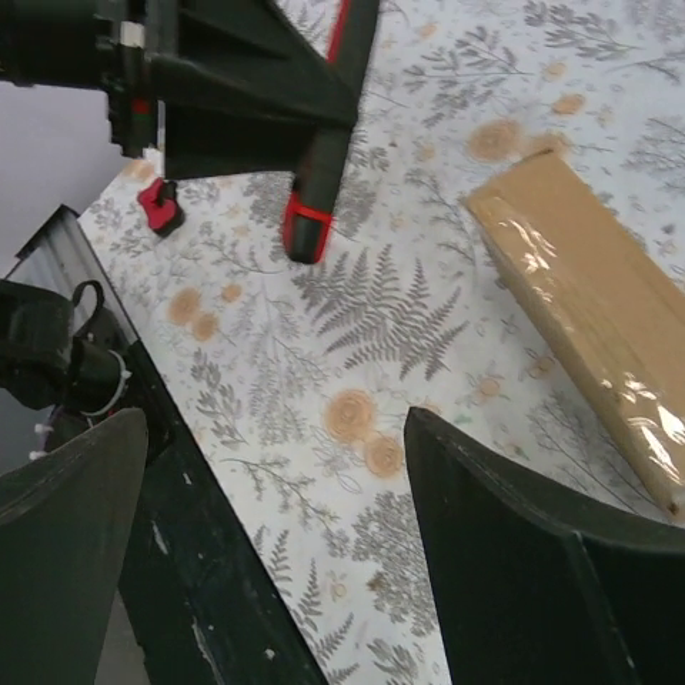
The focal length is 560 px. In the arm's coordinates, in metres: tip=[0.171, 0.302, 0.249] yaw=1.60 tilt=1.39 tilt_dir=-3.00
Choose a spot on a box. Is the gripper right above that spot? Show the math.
Box: pixel (652, 364)
Spot straight below the gripper: (485, 541)
Error right in the image: about 0.100 m
Error up in the image: about 0.050 m
Image right, in the arm's axes = (cos(yaw), sin(yaw)) = (cos(1.60), sin(1.60)) = (-0.029, 1.000)
Image up, in the arm's axes = (-sin(yaw), cos(yaw)) = (-1.000, -0.029)
Move = error right * image right + error up * image up = 0.100 * (-0.029, 1.000) + 0.050 * (-1.000, -0.029) = (-0.053, 0.099) m
Goal = tip + move = (0.171, 0.302) + (-0.053, 0.099) = (0.118, 0.401) m
Distance to move = sqrt((-0.053)^2 + 0.099^2) = 0.112 m
Lined up (within 0.02 m)? 0.112 >= 0.02, so no
